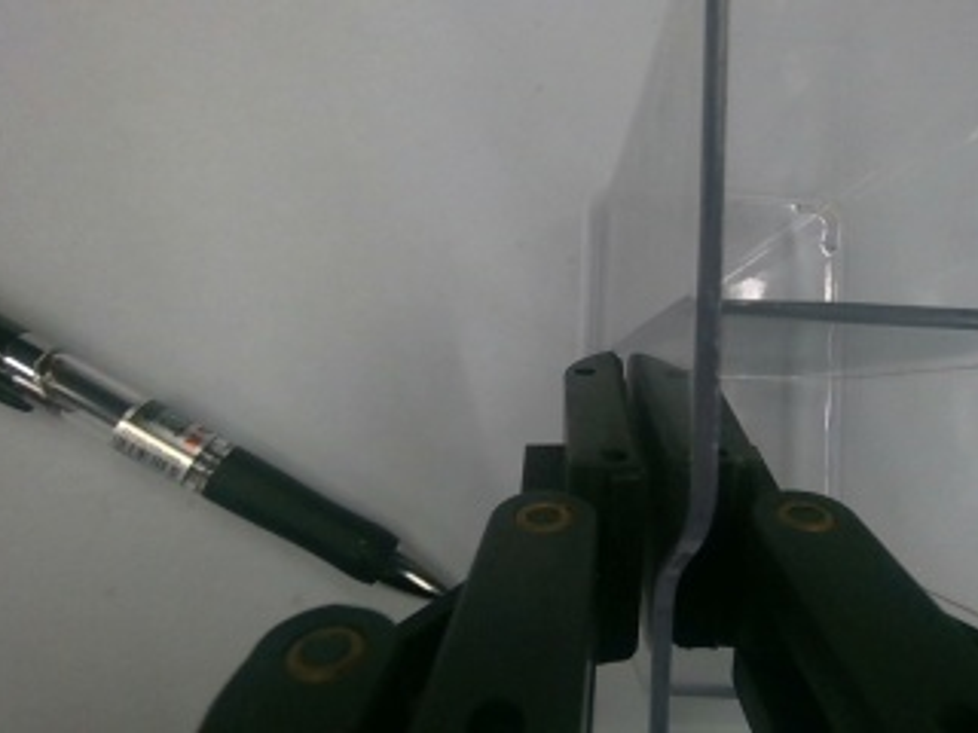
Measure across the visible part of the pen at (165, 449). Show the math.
Physical size ≈ 1.1 cm
Opposite edges: (155, 470), (184, 416)
Size in the image = sqrt((184 - 155)^2 + (470 - 416)^2) = 61 px
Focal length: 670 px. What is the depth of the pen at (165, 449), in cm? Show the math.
Distance = focal length * physical size / size in the image = 670 * 1.1 / 61 = 12.1 cm
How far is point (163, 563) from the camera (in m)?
0.133
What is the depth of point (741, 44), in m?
0.173
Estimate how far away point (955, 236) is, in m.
0.185
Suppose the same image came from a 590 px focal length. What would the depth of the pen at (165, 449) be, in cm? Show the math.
Distance = focal length * physical size / size in the image = 590 * 1.1 / 61 = 10.6 cm
